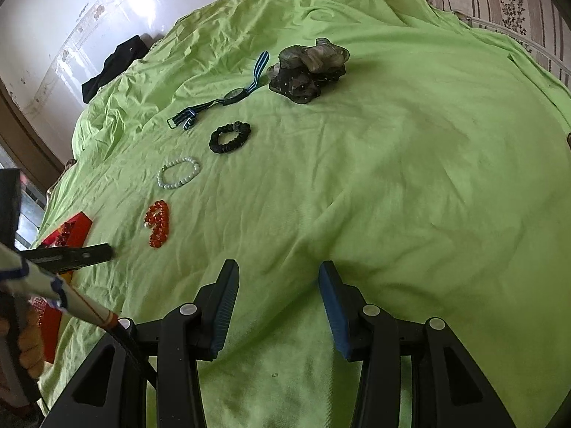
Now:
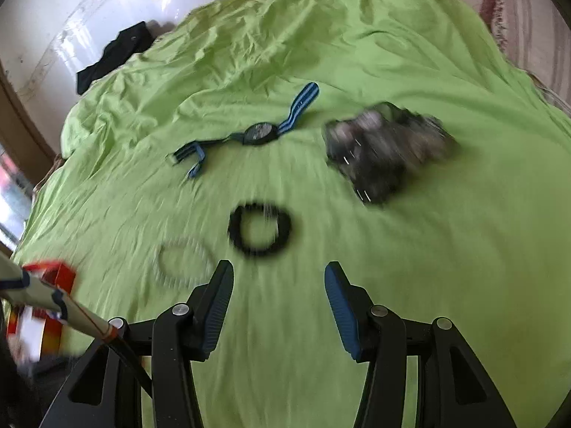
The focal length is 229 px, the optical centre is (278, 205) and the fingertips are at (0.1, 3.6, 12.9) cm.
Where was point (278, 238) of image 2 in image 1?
[242, 137]
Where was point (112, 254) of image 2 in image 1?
[125, 192]
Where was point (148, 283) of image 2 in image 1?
[153, 192]
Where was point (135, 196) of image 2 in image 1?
[143, 153]
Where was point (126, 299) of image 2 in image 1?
[134, 209]
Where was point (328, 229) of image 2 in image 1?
[273, 123]
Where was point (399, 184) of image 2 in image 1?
[320, 90]
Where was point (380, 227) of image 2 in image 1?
[306, 112]
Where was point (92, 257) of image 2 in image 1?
[107, 203]
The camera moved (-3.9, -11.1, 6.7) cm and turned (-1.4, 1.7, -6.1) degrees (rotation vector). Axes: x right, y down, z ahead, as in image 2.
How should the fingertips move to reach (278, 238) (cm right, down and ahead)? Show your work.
In image 1: (242, 137)
Lens distortion: small
With the camera's turn undone = (242, 137) rotated by (1.4, -1.7, 6.1) degrees = (243, 127)
Disparity in y = 127 - 238 = -111 px
Pixels from centre = 127 - 205 = -78 px
Depth = (focal length * move down - pixels from centre * move ahead) / disparity = (229 * (-11.1) - (-78) * 6.7) / (-111) = (-2541.9 - (-522.6)) / (-111) = -2019.3 / (-111) = 18.2 cm
Right of the camera = (x - centre x) * depth / focal length = (278 - 278) * 18.2 / 229 = 0.0 cm
Down from the camera = (y - centre y) * depth / focal length = (238 - 205) * 18.2 / 229 = 2.6 cm
From the fingertips = (right, down, depth) - fingertips = (0.0, 2.6, 18.2) - (0.1, 3.6, 12.9) = (-0.1, -1.0, 5.3) cm
Would closing now pinch that exact spot? no
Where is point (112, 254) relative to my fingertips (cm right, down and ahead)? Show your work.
In image 1: (125, 192)
Lens distortion: too large to triangulate
Depth: about 21.5 cm
Right of the camera: about -19.7 cm
Down from the camera: about 5.8 cm
From the fingertips = (right, down, depth) - fingertips = (-19.7, 5.8, 21.5) - (0.1, 3.6, 12.9) = (-19.8, 2.2, 8.6) cm
Would closing now pinch that exact spot? no
